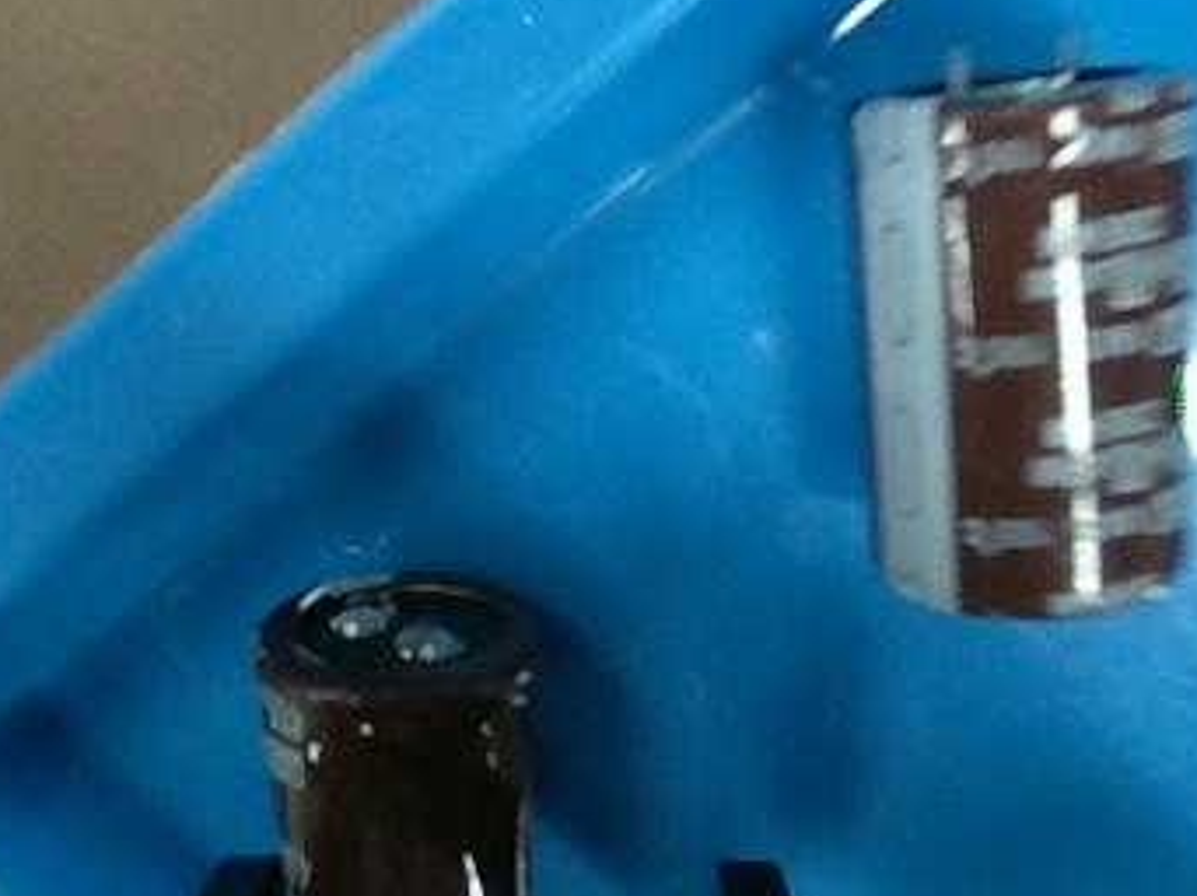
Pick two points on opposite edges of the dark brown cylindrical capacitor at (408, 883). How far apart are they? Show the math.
Actual span ≈ 2.4 cm
Opposite edges: (285, 883), (526, 883)
Apparent span = 526 - 285 = 241 px
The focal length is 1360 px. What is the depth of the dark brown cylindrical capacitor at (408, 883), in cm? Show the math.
Distance = focal length × actual span / apparent span = 1360 × 2.4 / 241 = 13.5 cm
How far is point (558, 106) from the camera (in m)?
0.108
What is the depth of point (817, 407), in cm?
14.4
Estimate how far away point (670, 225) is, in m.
0.138
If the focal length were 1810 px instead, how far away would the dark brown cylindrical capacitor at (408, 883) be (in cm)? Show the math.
Distance = focal length × actual span / apparent span = 1810 × 2.4 / 241 = 18.0 cm
